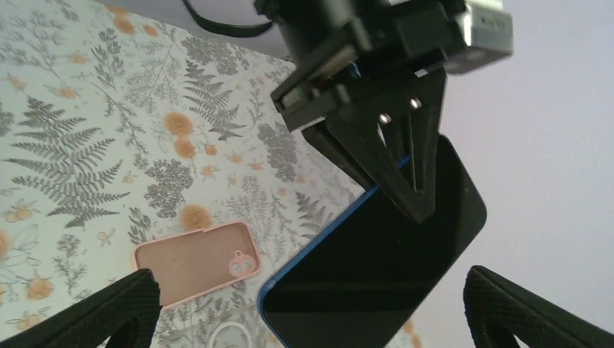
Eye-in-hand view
how far away is the pink case at (195,265) from the spot at pixel (337,309)
[metres] They're about 0.269 m apart.
what is distance between the table at (72,144) and the bare blue phone at (376,275)
[metres] Best guess: 0.362 m.
Which of the table at (72,144) and the bare blue phone at (376,275) is at the front, depth-wise? It looks like the bare blue phone is nearer.
Estimate the camera's range to the spot at pixel (392,308). [metres] It's roughly 0.166 m from the lens.
